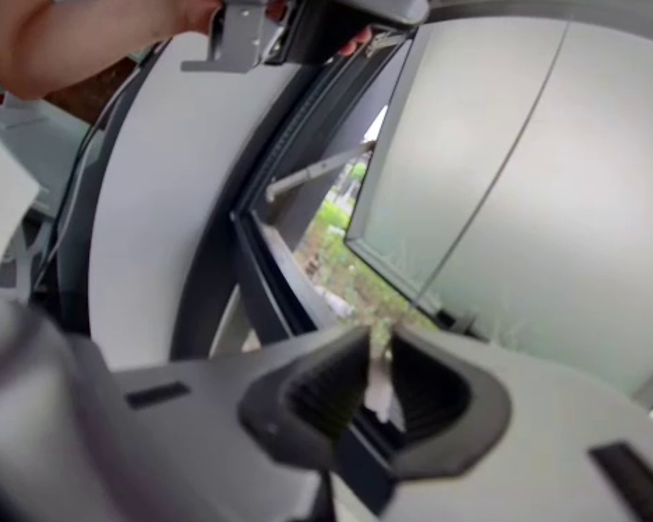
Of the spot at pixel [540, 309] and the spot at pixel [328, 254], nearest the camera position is the spot at pixel [540, 309].
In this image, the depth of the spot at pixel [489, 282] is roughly 330 mm.
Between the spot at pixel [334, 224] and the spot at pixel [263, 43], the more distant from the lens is the spot at pixel [334, 224].
